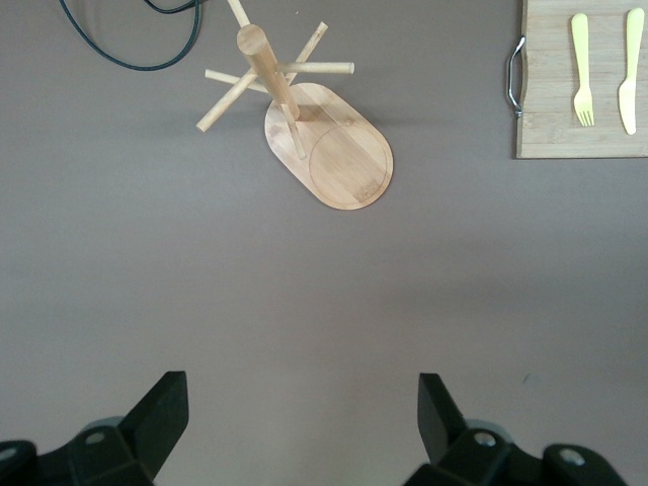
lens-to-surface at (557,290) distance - 24.6 inches
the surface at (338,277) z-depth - 24.9 inches
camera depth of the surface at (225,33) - 23.4 inches
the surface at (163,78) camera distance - 23.8 inches
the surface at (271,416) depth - 26.1 inches
